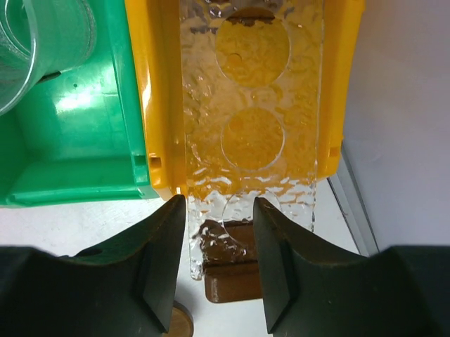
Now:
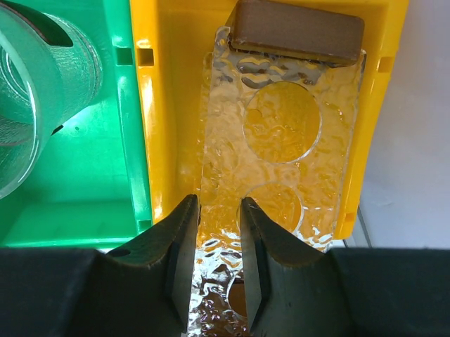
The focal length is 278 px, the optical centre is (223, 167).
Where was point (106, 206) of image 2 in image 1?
[105, 162]
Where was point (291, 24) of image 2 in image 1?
out of view
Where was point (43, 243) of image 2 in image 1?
[47, 193]
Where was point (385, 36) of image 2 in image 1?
out of view
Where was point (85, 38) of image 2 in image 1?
out of view
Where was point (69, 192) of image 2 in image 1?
[71, 150]
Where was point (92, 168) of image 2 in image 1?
[91, 125]
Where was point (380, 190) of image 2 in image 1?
[369, 146]
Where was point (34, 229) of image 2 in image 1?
[38, 182]
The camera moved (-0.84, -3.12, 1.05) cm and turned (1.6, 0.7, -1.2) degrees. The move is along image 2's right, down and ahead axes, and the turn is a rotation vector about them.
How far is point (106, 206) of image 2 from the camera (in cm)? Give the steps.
In image 1: (105, 162)
Lens distortion: small
Corrected for the turn = (105, 162) rotated by (-1.6, -0.7, 1.2) degrees = (101, 167)
Disparity in y = 167 - 206 = -39 px
Pixels from centre = 167 - 167 = 0 px
Depth = (focal length · move down - pixels from centre · move ahead) / disparity = (278 · (-3.12) - 0 · 1.05) / (-39) = (-867.36 - 0) / (-39) = -867.36 / (-39) = 22.2 cm
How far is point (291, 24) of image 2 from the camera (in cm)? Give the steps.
In image 1: out of view, so can't triangulate
Estimated depth ≈ 11.4 cm
